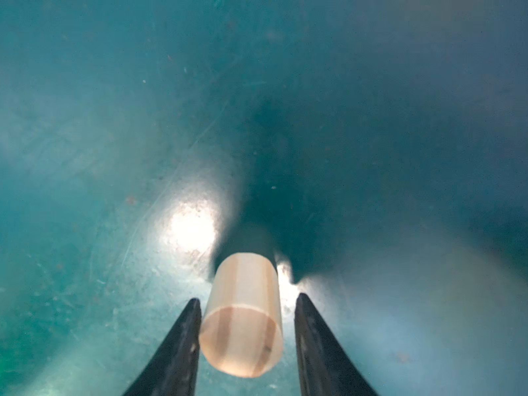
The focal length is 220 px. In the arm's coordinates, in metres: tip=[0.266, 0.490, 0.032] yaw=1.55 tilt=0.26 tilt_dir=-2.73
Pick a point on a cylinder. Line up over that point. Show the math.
Cylinder: at (242, 309)
Where the gripper would land: (240, 309)
Gap right in the image ≈ 0.003 m
Gap up in the image ≈ 0.015 m
Image right, in the arm's axes = (cos(yaw), sin(yaw)) = (cos(1.55), sin(1.55)) = (0.021, 1.000)
Image up, in the arm's axes = (-sin(yaw), cos(yaw)) = (-1.000, 0.021)
Move = gap right × image right + gap up × image up = 0.003 × (0.021, 1.000) + 0.015 × (-1.000, 0.021) = (-0.015, 0.003) m
Goal = tip + move = (0.266, 0.490) + (-0.015, 0.003) = (0.251, 0.493) m
Distance to move = √((-0.015)² + 0.003²) = 0.015 m
Already lined up (within 0.02 m)? 0.015 < 0.02, so yes
